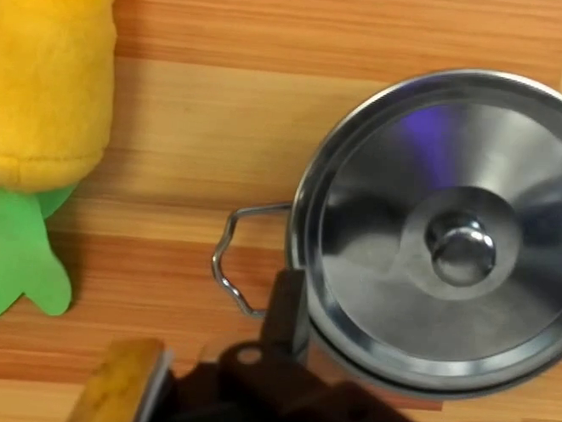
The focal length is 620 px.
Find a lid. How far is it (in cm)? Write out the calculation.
Location: (458, 322)
Opposite edges: (420, 76), (502, 389)
Span in the image = √((502 - 420)² + (389 - 76)²) = 324 px
Real span ≈ 10.2 cm
Distance = focal length × real span / span in the image = 620 × 10.2 / 324 = 19.5 cm
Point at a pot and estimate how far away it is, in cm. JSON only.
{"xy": [317, 243], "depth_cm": 18.5}
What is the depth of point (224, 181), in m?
0.22
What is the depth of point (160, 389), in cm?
10.3
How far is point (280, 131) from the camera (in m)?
0.21
